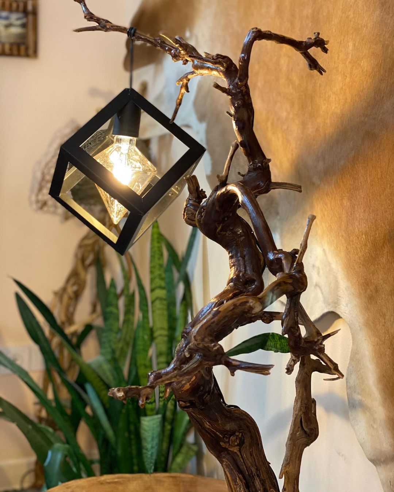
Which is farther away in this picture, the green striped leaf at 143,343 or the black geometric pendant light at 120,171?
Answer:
The green striped leaf
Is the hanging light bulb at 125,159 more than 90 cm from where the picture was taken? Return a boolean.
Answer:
True
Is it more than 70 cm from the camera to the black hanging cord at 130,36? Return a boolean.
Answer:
True
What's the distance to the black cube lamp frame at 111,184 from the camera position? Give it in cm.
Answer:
118 cm
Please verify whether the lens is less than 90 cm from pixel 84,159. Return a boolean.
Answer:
False
